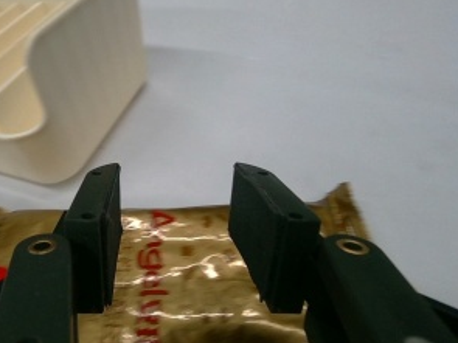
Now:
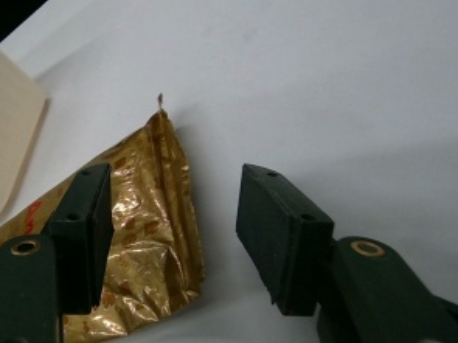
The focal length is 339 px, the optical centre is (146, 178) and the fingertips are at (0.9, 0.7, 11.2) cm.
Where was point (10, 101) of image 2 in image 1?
[124, 66]
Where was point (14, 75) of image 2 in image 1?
[138, 40]
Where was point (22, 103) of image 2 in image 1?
[130, 70]
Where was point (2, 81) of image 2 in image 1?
[128, 38]
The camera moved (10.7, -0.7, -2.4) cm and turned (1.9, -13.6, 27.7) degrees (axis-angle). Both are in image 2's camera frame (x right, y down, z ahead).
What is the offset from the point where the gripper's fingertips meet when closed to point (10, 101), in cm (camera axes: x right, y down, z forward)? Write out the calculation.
In image 1: (124, 66)
Lens distortion: small
Corrected for the turn = (124, 66) rotated by (-1.9, 13.6, -27.7) degrees = (155, 82)
Parallax in x = 155 - 10 = 145 px
Pixels from centre = 155 - 146 = 9 px
Depth = (focal length * move right - pixels from centre * move ahead) / parallax = (339 * 10.7 - 9 * (-2.4)) / 145 = (3627.3 - (-21.6)) / 145 = 3648.9 / 145 = 25.2 cm
Right of the camera = (x - centre x) * depth / focal length = (10 - 146) * 25.2 / 339 = -10.1 cm
Down from the camera = (y - centre y) * depth / focal length = (101 - 178) * 25.2 / 339 = -5.7 cm
From the fingertips = (right, down, depth) - fingertips = (-10.1, -5.7, 25.2) - (0.9, 0.7, 11.2) = (-11.0, -6.4, 14.0) cm
Is that point where the fingertips would close? no
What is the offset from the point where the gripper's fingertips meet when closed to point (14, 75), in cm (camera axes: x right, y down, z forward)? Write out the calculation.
In image 1: (138, 40)
Lens distortion: small
Corrected for the turn = (138, 40) rotated by (-1.9, 13.6, -27.7) degrees = (155, 53)
Parallax in x = 155 - 14 = 141 px
Pixels from centre = 155 - 146 = 9 px
Depth = (focal length * move right - pixels from centre * move ahead) / parallax = (339 * 10.7 - 9 * (-2.4)) / 141 = (3627.3 - (-21.6)) / 141 = 3648.9 / 141 = 25.9 cm
Right of the camera = (x - centre x) * depth / focal length = (14 - 146) * 25.9 / 339 = -10.1 cm
Down from the camera = (y - centre y) * depth / focal length = (75 - 178) * 25.9 / 339 = -7.9 cm
From the fingertips = (right, down, depth) - fingertips = (-10.1, -7.9, 25.9) - (0.9, 0.7, 11.2) = (-11.0, -8.6, 14.7) cm
Is that point where the fingertips would close? no
